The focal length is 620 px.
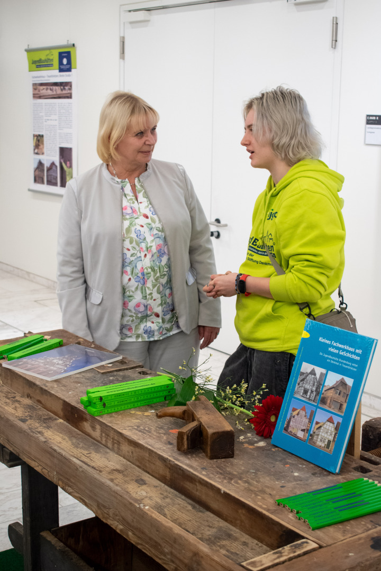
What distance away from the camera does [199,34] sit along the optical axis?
4312 mm

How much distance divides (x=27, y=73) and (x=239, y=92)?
332cm

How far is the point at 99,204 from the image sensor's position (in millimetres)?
2230

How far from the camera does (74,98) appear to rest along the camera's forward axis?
19.5 feet

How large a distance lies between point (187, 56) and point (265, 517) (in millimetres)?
3889

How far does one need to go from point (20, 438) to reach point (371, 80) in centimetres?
272

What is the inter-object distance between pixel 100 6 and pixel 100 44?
311mm

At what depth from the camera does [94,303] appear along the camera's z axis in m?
2.26

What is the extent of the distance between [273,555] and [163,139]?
404 cm

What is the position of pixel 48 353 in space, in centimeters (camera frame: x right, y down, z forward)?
(-46, 22, 200)

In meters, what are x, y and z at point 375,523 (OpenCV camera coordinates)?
(0.34, 0.44, 1.15)

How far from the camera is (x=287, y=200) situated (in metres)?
1.70

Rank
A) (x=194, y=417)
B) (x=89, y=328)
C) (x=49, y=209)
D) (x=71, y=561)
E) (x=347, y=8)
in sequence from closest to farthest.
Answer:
(x=194, y=417) → (x=71, y=561) → (x=89, y=328) → (x=347, y=8) → (x=49, y=209)

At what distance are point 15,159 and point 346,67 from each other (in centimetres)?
453

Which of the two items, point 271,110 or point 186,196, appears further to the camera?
point 186,196

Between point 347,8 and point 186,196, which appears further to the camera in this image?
point 347,8

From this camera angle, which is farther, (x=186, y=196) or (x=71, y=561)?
(x=186, y=196)

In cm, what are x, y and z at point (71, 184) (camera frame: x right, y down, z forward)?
(-43, -37, 226)

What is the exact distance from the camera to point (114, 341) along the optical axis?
2.24 metres

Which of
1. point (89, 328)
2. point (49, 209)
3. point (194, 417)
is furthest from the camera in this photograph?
point (49, 209)

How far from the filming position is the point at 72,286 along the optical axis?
2.29 meters

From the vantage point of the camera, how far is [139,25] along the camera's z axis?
4.89 m

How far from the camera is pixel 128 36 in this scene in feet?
16.5
